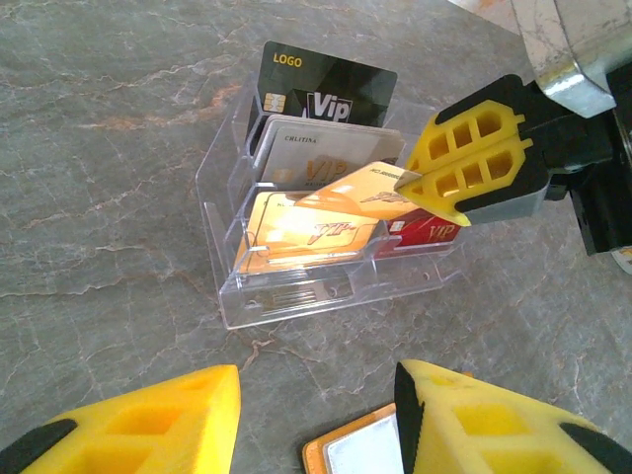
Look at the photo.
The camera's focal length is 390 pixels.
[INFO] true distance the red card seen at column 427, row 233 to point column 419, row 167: 11 cm
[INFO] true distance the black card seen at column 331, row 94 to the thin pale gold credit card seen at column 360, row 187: 5 cm
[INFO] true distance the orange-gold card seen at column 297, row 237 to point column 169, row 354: 9 cm
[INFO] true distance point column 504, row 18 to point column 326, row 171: 66 cm
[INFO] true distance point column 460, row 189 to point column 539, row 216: 37 cm
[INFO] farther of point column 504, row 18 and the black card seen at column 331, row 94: point column 504, row 18
